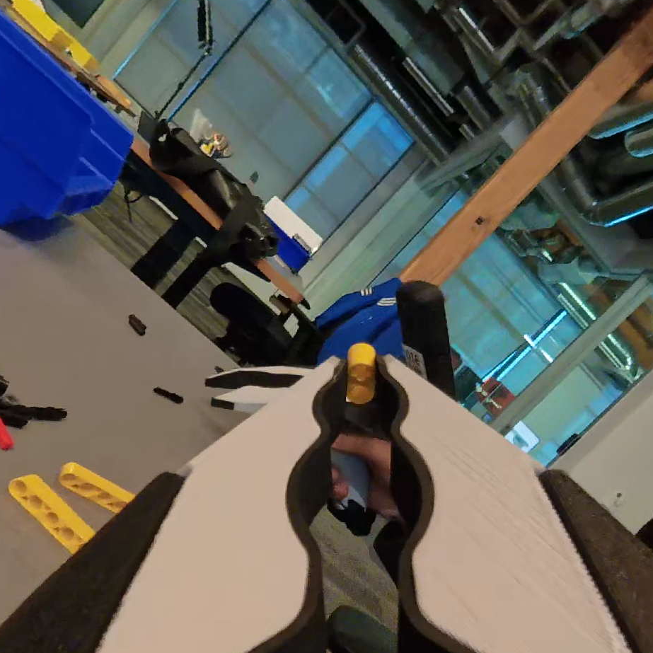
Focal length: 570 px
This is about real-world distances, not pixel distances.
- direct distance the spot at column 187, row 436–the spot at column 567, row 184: 4.15 meters.
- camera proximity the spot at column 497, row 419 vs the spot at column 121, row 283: The spot at column 121, row 283.
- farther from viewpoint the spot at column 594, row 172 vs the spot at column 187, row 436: The spot at column 594, row 172.
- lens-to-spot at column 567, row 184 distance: 3.99 meters.
